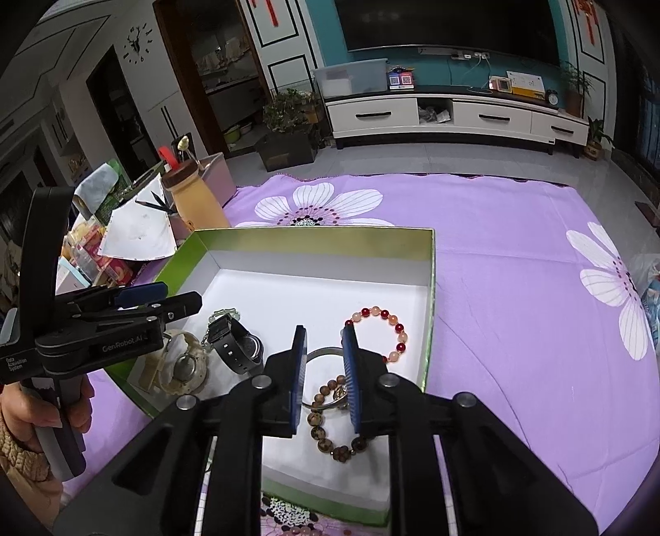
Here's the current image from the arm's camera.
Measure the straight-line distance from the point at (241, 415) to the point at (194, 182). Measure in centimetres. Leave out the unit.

36.7

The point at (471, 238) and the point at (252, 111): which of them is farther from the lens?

point at (252, 111)

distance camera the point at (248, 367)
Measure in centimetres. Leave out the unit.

19.0

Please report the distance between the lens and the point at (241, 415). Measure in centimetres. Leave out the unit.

6.1

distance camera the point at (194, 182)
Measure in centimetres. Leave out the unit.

33.2

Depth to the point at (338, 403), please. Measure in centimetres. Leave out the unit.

18.0

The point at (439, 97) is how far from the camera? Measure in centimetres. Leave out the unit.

123.1

